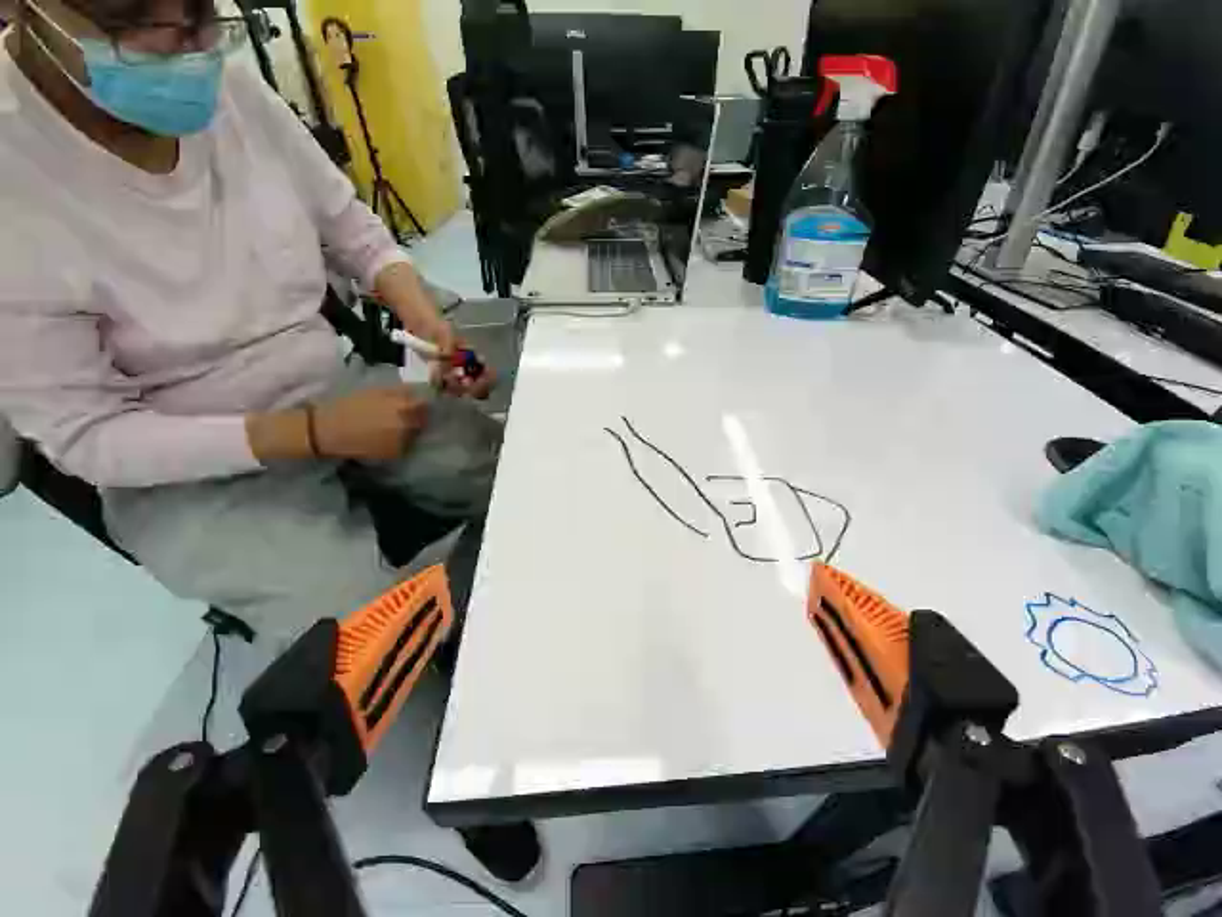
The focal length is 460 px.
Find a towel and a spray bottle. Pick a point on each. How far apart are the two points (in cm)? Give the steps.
Towel: pixel (1142, 497), depth ≈ 28.8 cm
Spray bottle: pixel (825, 220), depth ≈ 53.3 cm
Offset across the image ≈ 33.2 cm
Depth offset = 53.3 - 28.8 = 24.5 cm
Distance = √(offset across the image² + depth offset²) = √(33.2² + 24.5²) = 41.3 cm
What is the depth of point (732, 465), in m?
0.37
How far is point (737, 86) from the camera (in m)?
3.54
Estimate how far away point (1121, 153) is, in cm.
59.7
